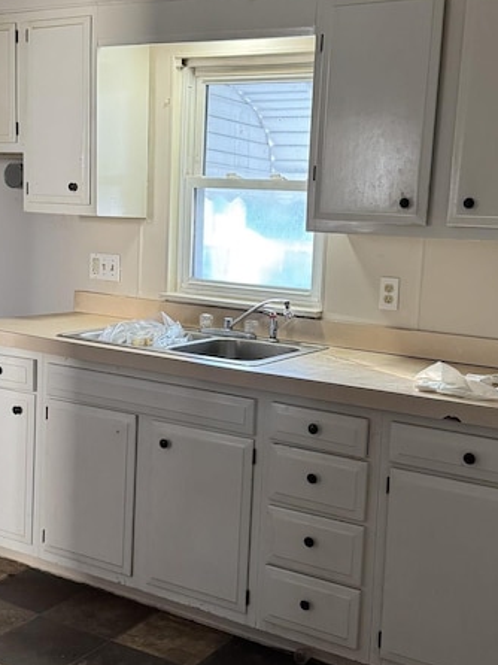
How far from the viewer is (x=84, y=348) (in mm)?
3051

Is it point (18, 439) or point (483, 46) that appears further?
point (18, 439)

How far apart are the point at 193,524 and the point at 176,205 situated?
54.2 inches

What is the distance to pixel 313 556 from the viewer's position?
104 inches

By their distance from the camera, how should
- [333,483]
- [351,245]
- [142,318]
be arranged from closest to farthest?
[333,483]
[351,245]
[142,318]

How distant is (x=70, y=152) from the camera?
3.46 metres

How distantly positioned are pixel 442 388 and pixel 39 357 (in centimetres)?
152

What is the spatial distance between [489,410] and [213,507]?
3.25ft

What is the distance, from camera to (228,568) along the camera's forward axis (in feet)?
9.24

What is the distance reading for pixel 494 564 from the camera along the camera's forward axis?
92.1 inches

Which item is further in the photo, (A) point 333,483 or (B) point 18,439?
(B) point 18,439

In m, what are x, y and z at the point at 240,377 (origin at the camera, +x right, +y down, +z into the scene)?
(-0.02, 0.14, 2.69)

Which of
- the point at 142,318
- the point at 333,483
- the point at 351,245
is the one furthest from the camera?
the point at 142,318

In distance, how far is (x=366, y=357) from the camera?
299 cm

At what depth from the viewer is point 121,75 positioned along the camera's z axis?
3459mm

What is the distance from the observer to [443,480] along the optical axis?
7.85ft

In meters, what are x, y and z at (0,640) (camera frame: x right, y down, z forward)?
(-0.80, 0.99, 2.83)

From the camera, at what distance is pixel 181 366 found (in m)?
2.82

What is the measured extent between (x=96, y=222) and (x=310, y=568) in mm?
1877

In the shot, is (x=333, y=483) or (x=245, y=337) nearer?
(x=333, y=483)

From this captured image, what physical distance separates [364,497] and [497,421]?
476mm

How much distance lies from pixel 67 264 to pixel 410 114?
1.83 m

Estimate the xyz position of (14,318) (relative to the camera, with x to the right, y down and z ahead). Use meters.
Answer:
(-1.03, -0.06, 3.85)
